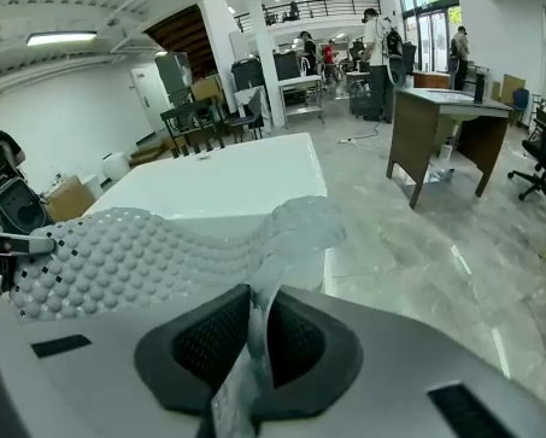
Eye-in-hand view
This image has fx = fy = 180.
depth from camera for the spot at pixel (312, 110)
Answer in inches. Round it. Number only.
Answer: 114
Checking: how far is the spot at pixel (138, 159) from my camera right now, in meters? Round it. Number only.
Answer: 3.25
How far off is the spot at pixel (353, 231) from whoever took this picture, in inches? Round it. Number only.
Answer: 47
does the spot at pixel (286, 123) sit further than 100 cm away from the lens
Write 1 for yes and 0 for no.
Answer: 1
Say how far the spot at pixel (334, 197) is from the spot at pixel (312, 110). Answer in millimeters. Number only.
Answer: 2269
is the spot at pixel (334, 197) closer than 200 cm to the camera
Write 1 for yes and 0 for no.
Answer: 1
